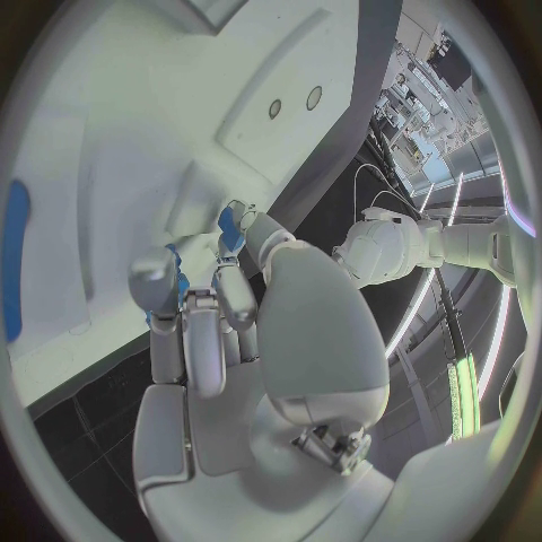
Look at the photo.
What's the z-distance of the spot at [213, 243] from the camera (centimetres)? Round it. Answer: 18 centimetres.
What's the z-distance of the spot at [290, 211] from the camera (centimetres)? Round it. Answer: 36 centimetres.
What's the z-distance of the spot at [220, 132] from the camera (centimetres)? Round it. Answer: 8 centimetres.
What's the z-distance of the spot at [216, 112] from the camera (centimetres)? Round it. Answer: 7 centimetres.
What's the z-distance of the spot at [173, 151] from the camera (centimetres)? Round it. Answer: 7 centimetres.
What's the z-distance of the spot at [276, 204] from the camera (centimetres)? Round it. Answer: 25 centimetres.
